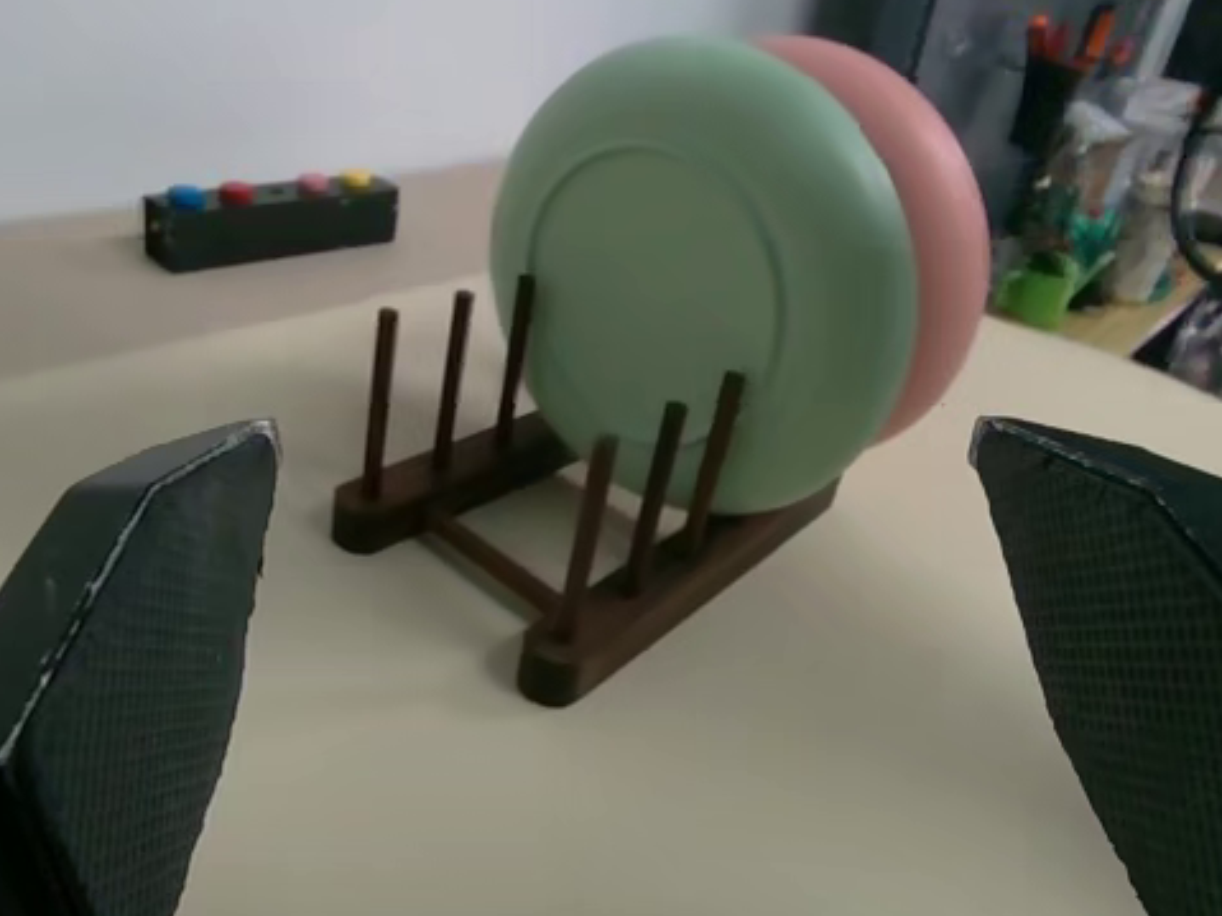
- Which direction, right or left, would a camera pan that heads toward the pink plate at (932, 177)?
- right
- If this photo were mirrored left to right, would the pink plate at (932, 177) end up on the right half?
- no
